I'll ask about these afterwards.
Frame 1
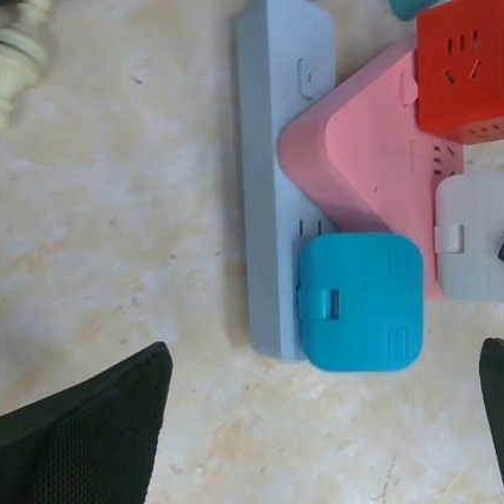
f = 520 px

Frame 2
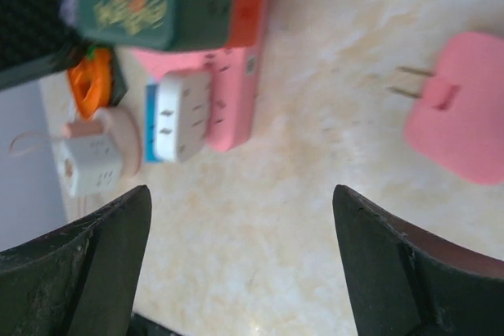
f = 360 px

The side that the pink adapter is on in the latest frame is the right.
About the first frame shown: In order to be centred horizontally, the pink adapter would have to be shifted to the left.
